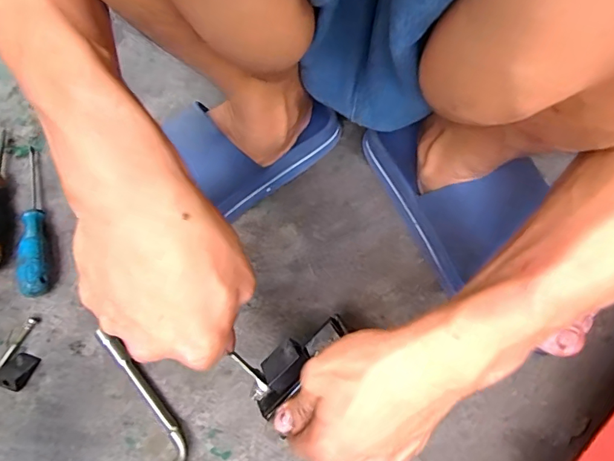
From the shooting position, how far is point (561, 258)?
22.9 cm

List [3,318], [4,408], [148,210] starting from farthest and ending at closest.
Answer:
[3,318], [4,408], [148,210]

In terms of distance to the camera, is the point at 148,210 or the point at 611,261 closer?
the point at 148,210

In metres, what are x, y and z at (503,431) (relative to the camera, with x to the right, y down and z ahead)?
(0.150, 0.154, 0.350)

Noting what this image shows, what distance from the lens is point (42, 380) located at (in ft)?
1.20

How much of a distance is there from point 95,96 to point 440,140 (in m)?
0.26

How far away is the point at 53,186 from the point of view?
0.48m

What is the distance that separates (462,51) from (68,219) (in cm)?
43.3

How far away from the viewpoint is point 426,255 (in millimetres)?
428

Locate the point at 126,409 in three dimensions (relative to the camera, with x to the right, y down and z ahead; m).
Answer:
(-0.149, 0.148, 0.358)

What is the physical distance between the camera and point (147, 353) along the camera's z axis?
8.78 inches

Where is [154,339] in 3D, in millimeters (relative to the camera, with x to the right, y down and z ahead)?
(-77, 55, 219)

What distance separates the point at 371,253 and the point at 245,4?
288mm

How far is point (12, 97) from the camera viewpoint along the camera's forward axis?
0.55m

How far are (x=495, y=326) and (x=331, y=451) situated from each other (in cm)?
11.6

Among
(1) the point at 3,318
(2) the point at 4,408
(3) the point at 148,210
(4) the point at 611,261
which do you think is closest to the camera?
(3) the point at 148,210

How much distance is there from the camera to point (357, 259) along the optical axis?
43.4 centimetres

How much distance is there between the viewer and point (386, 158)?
1.566 feet

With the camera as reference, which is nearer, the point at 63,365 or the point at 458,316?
the point at 458,316

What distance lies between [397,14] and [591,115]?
0.286 feet

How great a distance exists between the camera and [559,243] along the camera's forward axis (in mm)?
232

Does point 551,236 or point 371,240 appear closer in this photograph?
point 551,236

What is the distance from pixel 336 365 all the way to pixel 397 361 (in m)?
0.04
